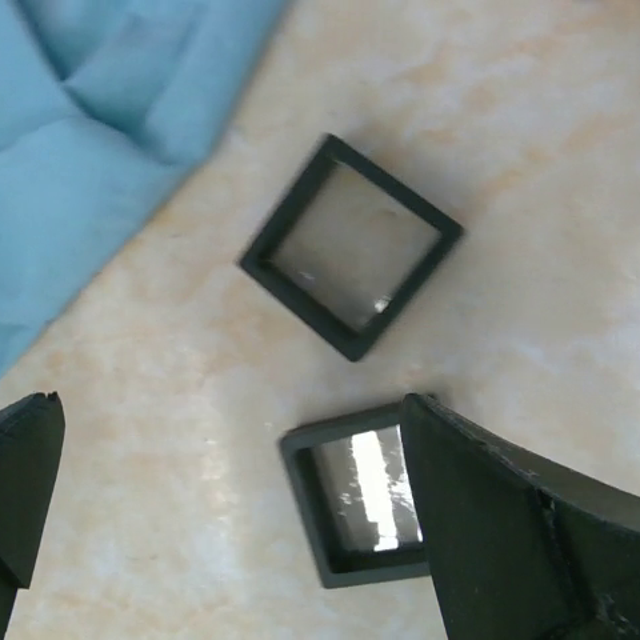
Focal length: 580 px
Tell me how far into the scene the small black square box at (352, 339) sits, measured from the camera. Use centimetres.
The camera is 24.1 centimetres from the small black square box at (352, 339).
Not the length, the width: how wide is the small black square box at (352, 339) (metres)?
Around 0.068 metres across.
